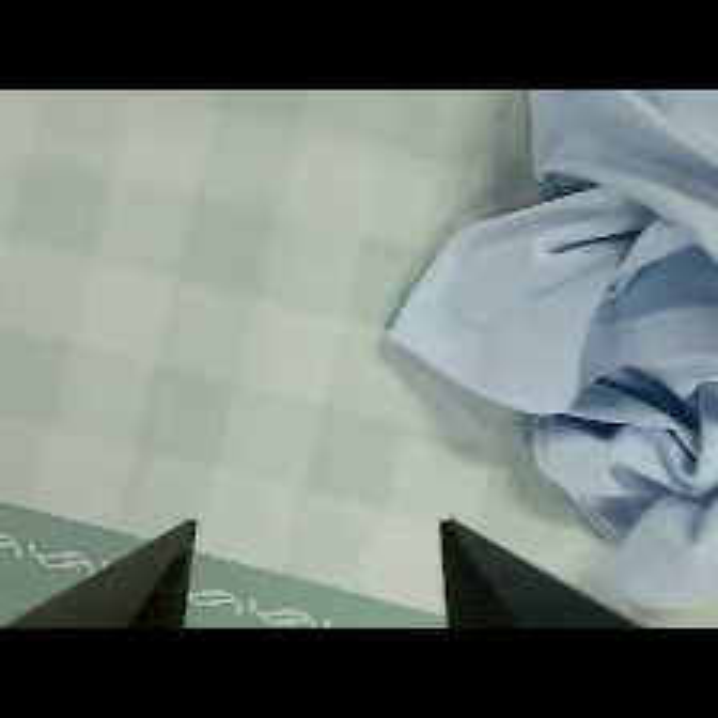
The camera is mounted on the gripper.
Input: Depth of the surface at (184,575) from the viewer? Write numbers in words.
Output: eighteen centimetres
Input: Report the depth value at the surface at (280,187). Write numbers in words.
Output: thirty-four centimetres
Input: Give me the range from the camera to the surface at (524,386). Write numbers in words.
Output: thirty-two centimetres
Input: Looking at this photo, what's the depth of the surface at (91,421)? Write numbers in words.
Output: thirty-four centimetres
